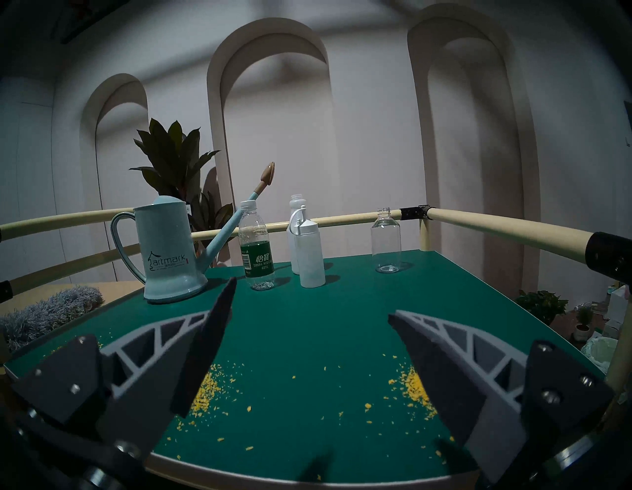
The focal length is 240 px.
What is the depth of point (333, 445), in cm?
15.1
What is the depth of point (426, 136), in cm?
152.6
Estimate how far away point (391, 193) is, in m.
1.443
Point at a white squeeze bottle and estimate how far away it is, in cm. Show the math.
Pixel: (306, 234)
Opposite edges: (295, 248), (321, 244)
Apparent size = √((321 − 295)² + (248 − 244)²) = 26 px
Physical size ≈ 5.0 cm
Distance from the camera = focal length × physical size / apparent size = 240 × 5.0 / 26 = 46.2 cm
